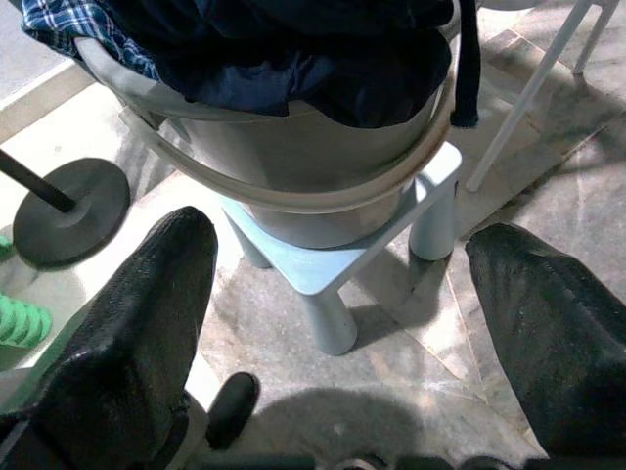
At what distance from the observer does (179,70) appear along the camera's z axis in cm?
21.8

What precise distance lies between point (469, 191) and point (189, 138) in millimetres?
659

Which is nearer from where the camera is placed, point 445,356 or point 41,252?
point 445,356

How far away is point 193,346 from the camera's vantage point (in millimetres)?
87

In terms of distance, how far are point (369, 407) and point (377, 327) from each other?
13.7cm

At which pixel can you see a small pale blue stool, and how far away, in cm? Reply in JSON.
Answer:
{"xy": [335, 265], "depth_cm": 51.3}

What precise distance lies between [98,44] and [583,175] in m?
0.857

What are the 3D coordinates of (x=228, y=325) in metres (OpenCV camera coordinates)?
(-0.166, 0.185, 0.775)

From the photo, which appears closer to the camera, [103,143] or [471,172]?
[471,172]

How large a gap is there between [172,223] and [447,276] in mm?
723

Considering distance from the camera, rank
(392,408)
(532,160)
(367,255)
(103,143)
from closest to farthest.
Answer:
1. (367,255)
2. (392,408)
3. (532,160)
4. (103,143)

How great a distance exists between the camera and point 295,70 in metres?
0.203

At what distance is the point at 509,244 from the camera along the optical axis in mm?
87

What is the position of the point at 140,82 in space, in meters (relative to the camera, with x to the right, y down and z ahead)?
(-0.113, -0.098, 0.258)

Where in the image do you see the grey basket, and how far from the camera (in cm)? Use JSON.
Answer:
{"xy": [323, 201], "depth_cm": 32.3}

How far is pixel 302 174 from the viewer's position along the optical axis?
1.038 ft

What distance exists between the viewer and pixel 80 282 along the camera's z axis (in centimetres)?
87.6

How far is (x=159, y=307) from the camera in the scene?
0.068 metres

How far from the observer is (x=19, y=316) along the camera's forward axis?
788 millimetres
